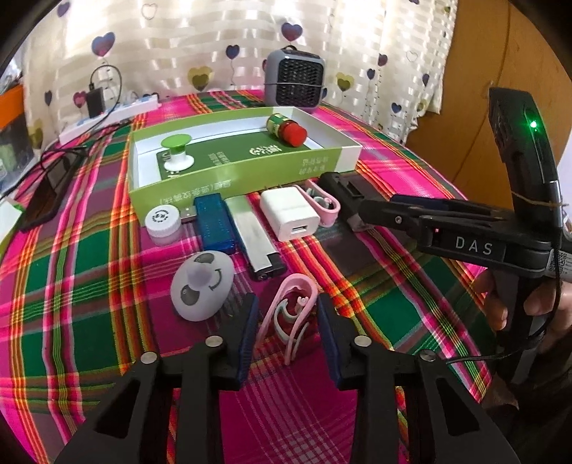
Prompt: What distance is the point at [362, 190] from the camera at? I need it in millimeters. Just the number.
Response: 224

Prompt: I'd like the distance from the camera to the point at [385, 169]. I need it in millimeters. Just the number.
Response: 273

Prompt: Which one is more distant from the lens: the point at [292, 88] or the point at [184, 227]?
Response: point at [292, 88]

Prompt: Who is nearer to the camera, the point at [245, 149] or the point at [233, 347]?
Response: point at [233, 347]

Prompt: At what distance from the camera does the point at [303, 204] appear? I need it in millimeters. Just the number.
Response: 163

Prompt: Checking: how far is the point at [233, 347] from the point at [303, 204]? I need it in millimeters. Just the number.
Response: 117

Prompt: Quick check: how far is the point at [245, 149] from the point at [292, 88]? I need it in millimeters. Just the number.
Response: 198

